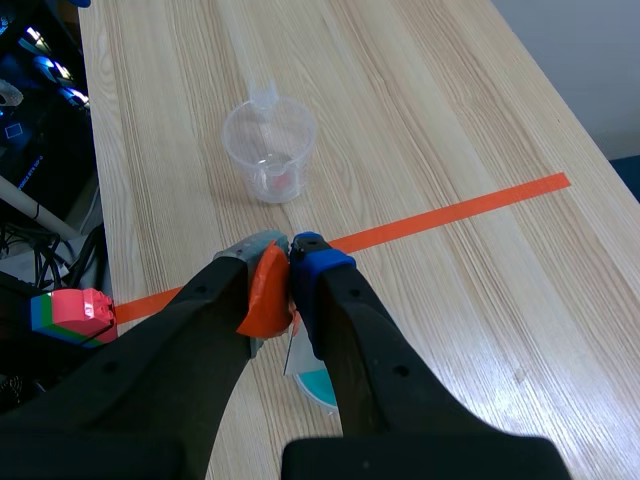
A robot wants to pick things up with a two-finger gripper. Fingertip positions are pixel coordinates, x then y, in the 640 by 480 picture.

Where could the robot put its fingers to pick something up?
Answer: [[287, 137], [318, 119]]

